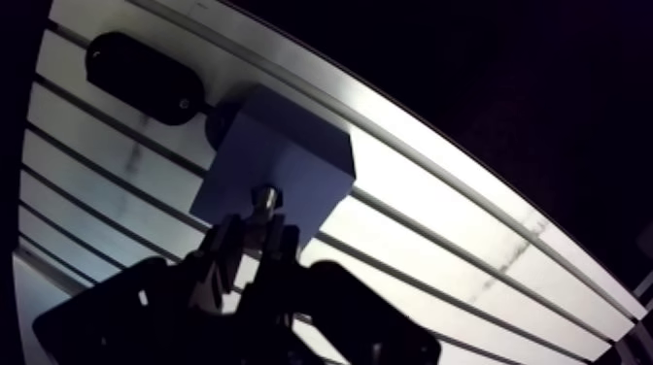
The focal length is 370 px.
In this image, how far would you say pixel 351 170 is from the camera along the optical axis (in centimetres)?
21.2

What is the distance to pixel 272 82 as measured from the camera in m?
0.250

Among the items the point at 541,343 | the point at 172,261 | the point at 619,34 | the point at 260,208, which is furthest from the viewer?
the point at 541,343

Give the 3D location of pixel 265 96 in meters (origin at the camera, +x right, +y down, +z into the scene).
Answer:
(-0.037, -0.062, 0.234)

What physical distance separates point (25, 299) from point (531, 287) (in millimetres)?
619

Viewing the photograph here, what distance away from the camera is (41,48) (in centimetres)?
22.9

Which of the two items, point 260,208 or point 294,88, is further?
point 294,88

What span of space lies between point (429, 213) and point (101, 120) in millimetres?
283

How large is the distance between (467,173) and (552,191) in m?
0.092

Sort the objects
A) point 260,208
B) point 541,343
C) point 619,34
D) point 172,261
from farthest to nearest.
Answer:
point 541,343, point 172,261, point 619,34, point 260,208

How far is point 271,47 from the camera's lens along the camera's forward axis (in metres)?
0.237

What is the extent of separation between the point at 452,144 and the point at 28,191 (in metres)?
0.406

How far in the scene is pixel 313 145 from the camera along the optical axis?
0.691 ft

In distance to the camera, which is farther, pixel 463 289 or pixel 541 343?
pixel 541 343

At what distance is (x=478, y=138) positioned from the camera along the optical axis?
0.268m

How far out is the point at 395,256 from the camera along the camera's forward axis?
0.321 m

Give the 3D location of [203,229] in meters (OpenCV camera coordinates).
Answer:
(-0.104, 0.032, 0.313)

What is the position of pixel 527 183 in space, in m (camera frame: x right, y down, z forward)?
(0.175, -0.007, 0.284)

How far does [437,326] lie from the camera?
36.9 cm

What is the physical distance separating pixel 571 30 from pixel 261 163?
253 millimetres

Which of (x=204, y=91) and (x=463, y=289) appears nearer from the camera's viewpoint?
(x=204, y=91)

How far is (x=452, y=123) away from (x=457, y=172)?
0.131 feet

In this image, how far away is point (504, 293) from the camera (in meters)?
0.344
